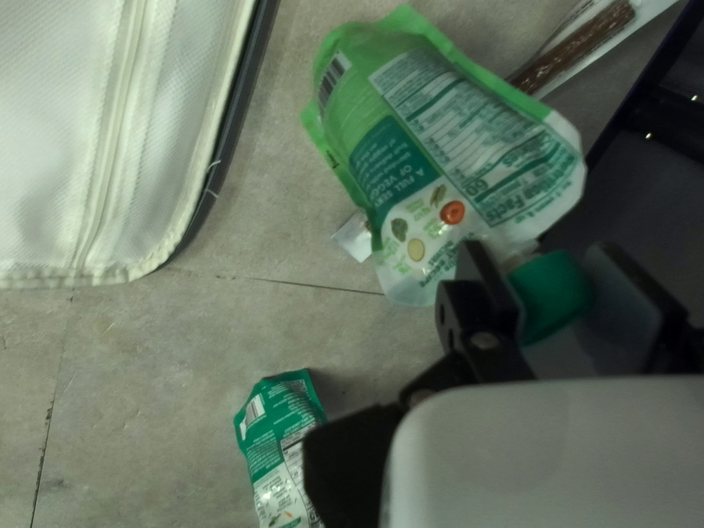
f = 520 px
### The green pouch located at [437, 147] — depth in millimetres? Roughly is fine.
180

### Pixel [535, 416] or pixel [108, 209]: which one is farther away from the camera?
pixel [108, 209]

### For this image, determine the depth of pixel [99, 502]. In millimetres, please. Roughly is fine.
409

